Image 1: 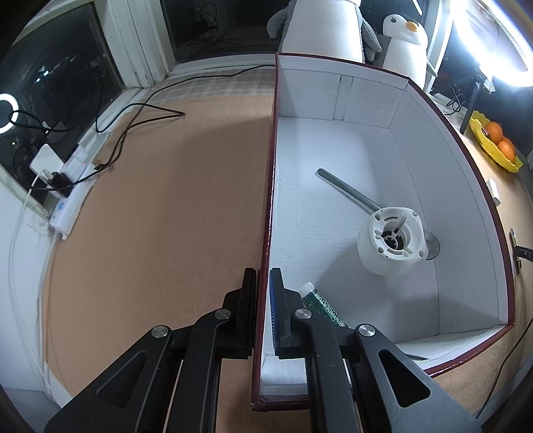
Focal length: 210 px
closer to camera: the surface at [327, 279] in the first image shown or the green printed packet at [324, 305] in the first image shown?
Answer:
The green printed packet at [324, 305] in the first image shown
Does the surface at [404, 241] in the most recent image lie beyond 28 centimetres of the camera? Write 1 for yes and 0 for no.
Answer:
0
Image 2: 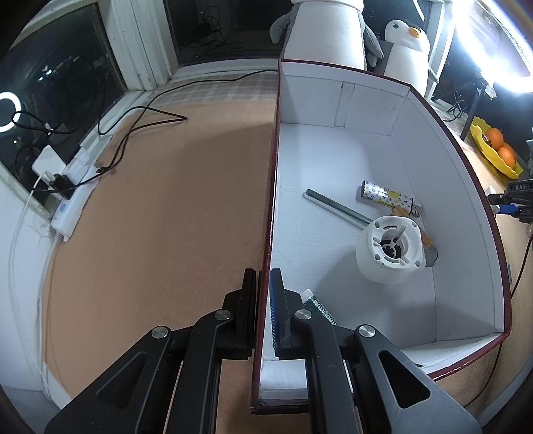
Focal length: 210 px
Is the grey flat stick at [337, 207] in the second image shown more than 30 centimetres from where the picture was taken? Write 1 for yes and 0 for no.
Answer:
0
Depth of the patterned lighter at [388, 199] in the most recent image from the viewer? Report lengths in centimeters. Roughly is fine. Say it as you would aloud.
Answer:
Twenty centimetres
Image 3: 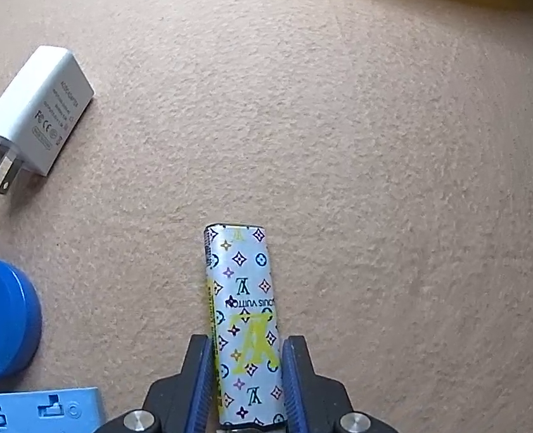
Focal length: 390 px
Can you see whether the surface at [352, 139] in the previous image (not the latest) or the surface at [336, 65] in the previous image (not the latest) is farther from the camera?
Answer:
The surface at [352, 139] in the previous image (not the latest)
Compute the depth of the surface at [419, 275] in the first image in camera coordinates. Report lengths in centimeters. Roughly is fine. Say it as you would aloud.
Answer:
Sixteen centimetres
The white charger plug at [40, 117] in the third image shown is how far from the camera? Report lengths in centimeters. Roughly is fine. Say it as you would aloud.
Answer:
Fourteen centimetres
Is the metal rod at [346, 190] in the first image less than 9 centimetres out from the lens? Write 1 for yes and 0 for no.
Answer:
0
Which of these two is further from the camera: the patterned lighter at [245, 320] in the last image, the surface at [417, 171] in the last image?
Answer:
The surface at [417, 171] in the last image
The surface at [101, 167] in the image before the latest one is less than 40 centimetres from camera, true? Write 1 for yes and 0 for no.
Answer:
1
